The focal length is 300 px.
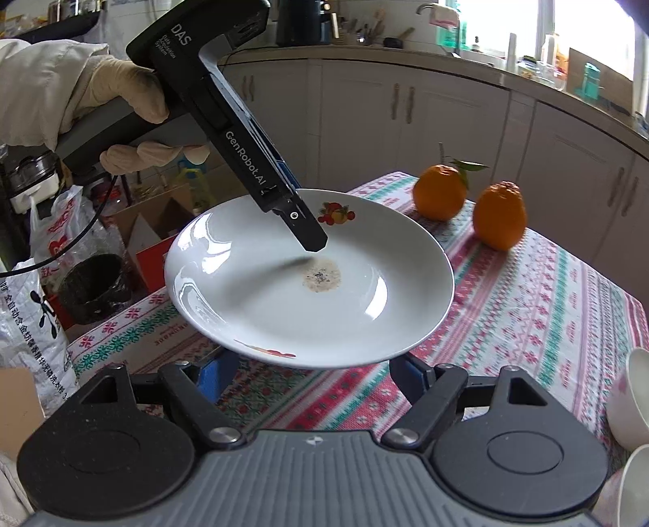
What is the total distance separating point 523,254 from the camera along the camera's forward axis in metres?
0.358

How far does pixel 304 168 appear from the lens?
1389 mm

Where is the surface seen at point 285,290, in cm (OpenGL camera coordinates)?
(-1.7, -0.7, -17.4)

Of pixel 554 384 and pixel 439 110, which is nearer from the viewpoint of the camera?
pixel 554 384

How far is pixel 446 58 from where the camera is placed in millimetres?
706

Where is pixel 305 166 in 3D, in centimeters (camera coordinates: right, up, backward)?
(-4.2, 53.5, -137.7)

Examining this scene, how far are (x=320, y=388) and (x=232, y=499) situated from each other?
0.591 feet

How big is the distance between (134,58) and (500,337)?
363mm

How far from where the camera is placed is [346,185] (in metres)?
1.288

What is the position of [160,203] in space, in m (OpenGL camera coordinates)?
(-0.538, 0.264, -0.942)

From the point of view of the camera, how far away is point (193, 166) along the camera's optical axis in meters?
1.475

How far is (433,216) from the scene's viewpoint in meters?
0.400

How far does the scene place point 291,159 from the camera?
1.409 m

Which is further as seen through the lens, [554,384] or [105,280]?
[105,280]

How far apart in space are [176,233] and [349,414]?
1.017m

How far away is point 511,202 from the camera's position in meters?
0.314

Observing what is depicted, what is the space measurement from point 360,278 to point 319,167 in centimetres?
125.0

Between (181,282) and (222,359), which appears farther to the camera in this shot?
(181,282)

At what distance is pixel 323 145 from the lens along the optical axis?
1.246 metres

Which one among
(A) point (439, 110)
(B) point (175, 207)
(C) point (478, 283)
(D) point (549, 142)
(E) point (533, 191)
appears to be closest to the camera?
(C) point (478, 283)

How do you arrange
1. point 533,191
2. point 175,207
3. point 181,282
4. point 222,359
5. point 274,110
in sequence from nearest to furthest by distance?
point 222,359 → point 181,282 → point 533,191 → point 175,207 → point 274,110

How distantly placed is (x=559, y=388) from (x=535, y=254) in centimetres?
23.6

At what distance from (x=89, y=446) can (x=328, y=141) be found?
1.339 m
